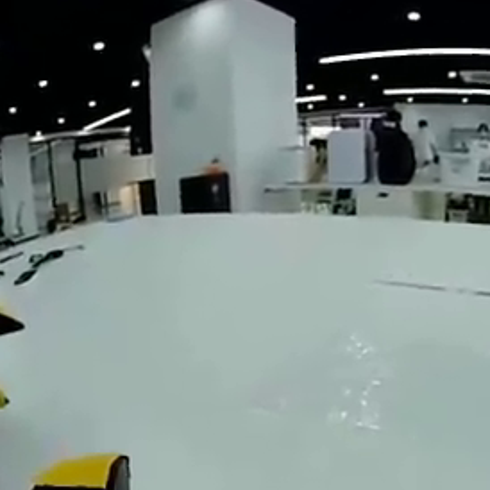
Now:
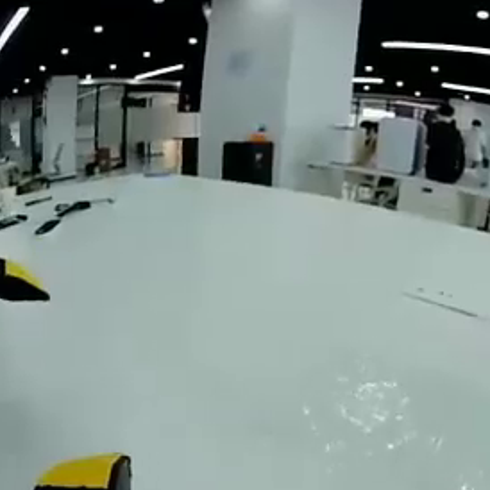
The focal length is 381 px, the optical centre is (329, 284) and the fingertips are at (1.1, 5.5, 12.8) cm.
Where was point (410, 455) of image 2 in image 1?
[402, 426]
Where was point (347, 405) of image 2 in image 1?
[335, 387]
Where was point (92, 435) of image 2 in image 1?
[93, 446]
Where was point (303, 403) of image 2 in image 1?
[294, 390]
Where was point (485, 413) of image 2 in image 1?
[468, 372]
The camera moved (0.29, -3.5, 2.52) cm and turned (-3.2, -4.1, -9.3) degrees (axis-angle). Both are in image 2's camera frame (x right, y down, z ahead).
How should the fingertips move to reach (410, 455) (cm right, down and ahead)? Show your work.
Match in image 1: (402, 426)
Lens distortion: too large to triangulate
Depth by eye ≈ 28.3 cm
Right of the camera ≈ 6.6 cm
Down from the camera ≈ 13.9 cm
From the fingertips = (right, down, depth) − fingertips = (6.6, 13.9, 28.3) − (1.1, 5.5, 12.8) = (5.5, 8.4, 15.5) cm
Between the fingers? no
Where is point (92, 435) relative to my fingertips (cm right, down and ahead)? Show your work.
Match in image 1: (93, 446)
Lens distortion: too large to triangulate
Depth by eye ≈ 25.1 cm
Right of the camera ≈ -19.5 cm
Down from the camera ≈ 12.4 cm
From the fingertips = (right, down, depth) − fingertips = (-19.5, 12.4, 25.1) − (1.1, 5.5, 12.8) = (-20.6, 6.9, 12.3) cm
Between the fingers? no
